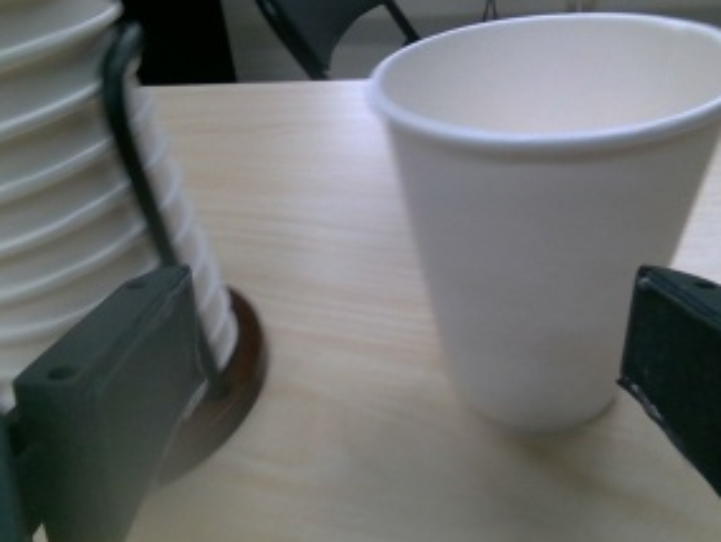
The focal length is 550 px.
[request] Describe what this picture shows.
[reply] A white cup stands on a light wooden table between two dark gripper fingers, with a stack of white cups in a holder to the left.
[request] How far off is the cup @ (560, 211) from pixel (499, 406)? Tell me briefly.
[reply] I get 8.0 centimetres.
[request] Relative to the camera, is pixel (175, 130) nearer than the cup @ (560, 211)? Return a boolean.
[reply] False
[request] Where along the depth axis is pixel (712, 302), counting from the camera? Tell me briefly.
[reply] Close to 8.1 centimetres.
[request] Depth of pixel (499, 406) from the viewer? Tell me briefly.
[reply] Pixel (499, 406) sits about 17.7 centimetres away.
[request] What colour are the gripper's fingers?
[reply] Black or dark grey
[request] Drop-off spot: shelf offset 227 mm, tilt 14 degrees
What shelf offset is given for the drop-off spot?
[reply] The shelf offset given is 227 mm.
